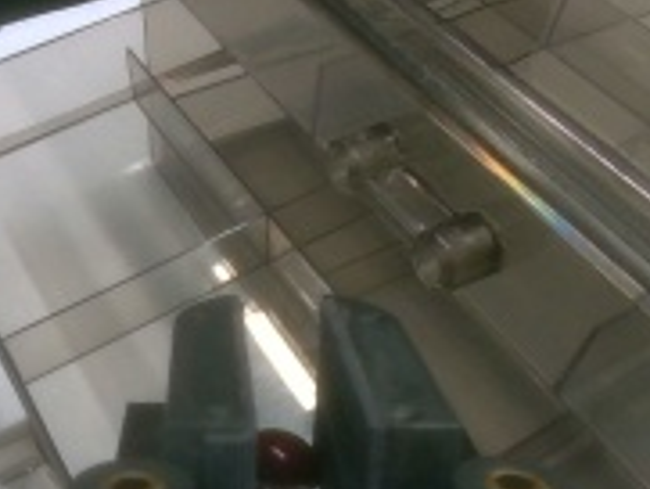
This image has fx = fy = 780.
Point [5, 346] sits 15cm from the camera.
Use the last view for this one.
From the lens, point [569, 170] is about 12cm away.
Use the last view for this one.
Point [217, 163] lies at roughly 21cm from the camera.
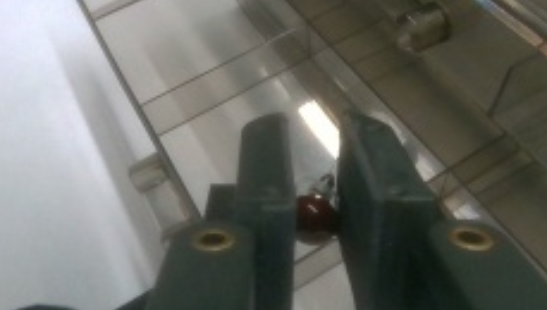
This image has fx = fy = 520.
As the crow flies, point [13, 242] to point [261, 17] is 14cm.
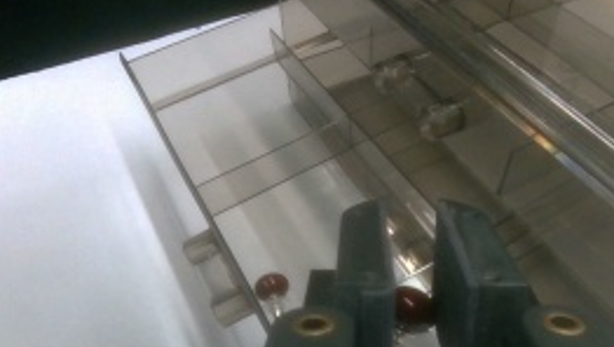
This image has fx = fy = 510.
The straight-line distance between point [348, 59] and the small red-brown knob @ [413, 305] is 13cm.
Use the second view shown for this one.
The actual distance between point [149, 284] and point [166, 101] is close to 7cm.
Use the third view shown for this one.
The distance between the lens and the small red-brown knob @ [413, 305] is 9cm.
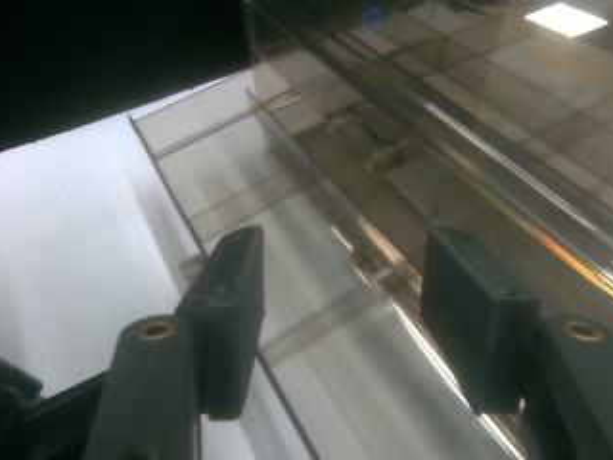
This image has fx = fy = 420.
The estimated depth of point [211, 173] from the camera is 27cm.
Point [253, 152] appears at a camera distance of 28cm.
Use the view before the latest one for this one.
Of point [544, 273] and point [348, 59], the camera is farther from point [348, 59].
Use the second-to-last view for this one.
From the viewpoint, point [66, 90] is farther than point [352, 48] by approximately 12cm.
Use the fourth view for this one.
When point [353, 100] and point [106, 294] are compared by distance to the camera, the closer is point [353, 100].
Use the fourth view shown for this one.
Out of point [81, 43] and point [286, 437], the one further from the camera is point [81, 43].
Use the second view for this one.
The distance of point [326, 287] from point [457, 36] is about 10cm.
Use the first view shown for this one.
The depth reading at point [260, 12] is 16cm.
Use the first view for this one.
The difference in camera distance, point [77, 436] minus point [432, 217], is 6cm.
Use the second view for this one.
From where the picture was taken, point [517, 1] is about 11cm away.
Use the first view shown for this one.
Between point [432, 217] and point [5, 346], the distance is 9cm.
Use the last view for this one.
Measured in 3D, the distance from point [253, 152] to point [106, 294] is 13cm.
